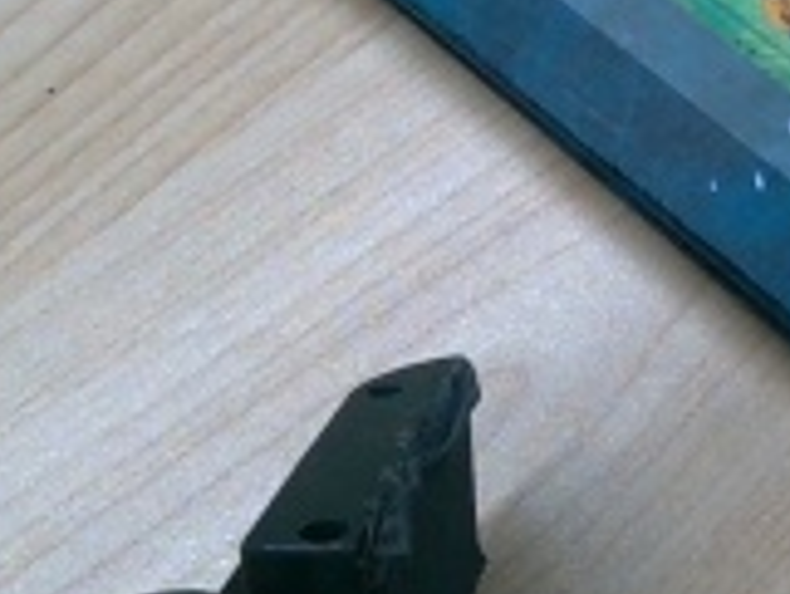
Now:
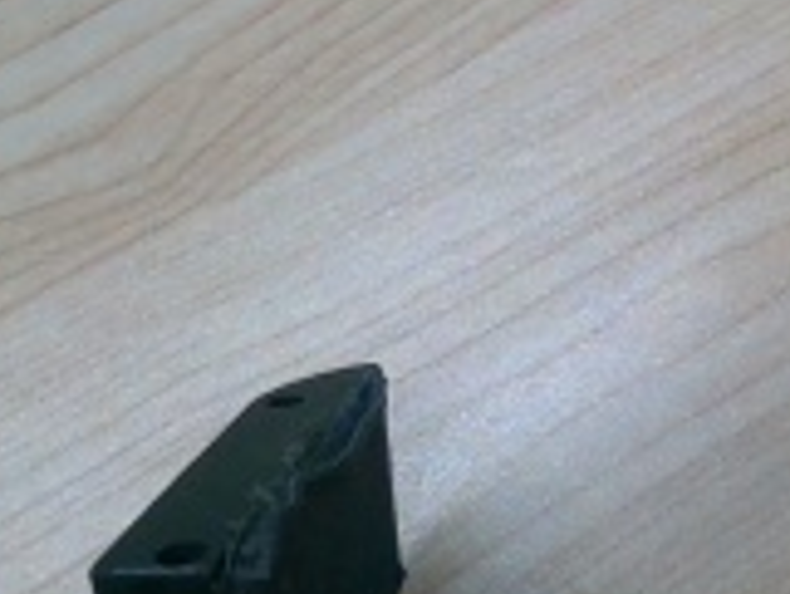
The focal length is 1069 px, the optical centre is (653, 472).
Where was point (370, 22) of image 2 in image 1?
[35, 155]
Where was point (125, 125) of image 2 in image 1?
out of view
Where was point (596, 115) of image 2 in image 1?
[279, 254]
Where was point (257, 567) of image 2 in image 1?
on the gripper
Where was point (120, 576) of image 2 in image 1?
on the gripper
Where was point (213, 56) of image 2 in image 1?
out of view
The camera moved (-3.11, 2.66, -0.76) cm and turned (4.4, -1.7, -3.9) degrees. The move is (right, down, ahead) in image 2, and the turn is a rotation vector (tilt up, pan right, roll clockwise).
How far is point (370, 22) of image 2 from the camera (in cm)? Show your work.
In image 1: (35, 155)
Lens distortion: small
Corrected for the turn = (35, 155) rotated by (-4.4, 1.7, 3.9) degrees = (108, 208)
Disparity in x = 108 - 370 = -262 px
Pixels from centre = 108 - 653 = -545 px
Depth = (focal length * move right - pixels from centre * move ahead) / disparity = (1069 * (-3.11) - (-545) * (-0.76)) / (-262) = (-3324.59 - 414.2) / (-262) = -3738.79 / (-262) = 14.3 cm
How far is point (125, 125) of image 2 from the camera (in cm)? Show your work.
In image 1: out of view, so can't triangulate
Estimated depth ~ 13.3 cm
